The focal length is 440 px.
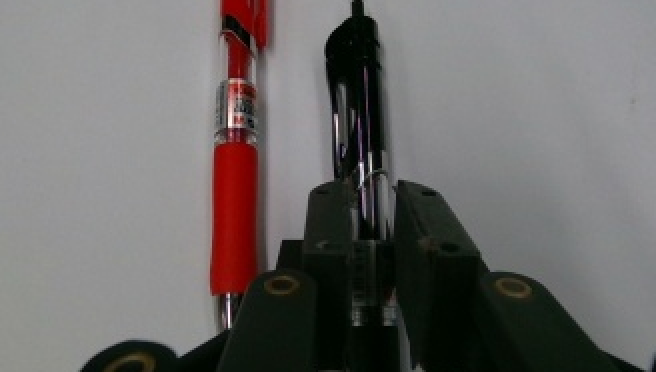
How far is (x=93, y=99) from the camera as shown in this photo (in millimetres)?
135

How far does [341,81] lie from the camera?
0.403 feet

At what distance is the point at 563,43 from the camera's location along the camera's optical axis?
0.13 meters

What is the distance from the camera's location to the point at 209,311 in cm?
11.1

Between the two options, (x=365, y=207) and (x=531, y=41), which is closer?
(x=365, y=207)

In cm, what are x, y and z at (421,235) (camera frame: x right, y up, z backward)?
(1.6, -0.8, -7.5)

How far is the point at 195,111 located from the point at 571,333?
0.11 metres

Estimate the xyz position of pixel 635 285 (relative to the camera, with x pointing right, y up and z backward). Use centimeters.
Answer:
(7.6, -2.4, -10.7)

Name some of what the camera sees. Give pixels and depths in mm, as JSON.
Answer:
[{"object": "black pen", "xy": [359, 73], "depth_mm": 122}, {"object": "red pen", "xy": [237, 145], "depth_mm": 115}]

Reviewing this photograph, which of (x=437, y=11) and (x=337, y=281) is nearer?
(x=337, y=281)

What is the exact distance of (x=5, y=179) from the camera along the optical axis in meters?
0.13

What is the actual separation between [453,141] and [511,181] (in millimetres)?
19

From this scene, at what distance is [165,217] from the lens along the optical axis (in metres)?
0.12

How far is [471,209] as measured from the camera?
116 millimetres

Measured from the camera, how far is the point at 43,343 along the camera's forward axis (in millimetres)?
111

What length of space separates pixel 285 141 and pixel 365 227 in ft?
0.14

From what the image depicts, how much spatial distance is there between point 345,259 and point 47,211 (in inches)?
3.86

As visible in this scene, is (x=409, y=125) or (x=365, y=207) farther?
(x=409, y=125)
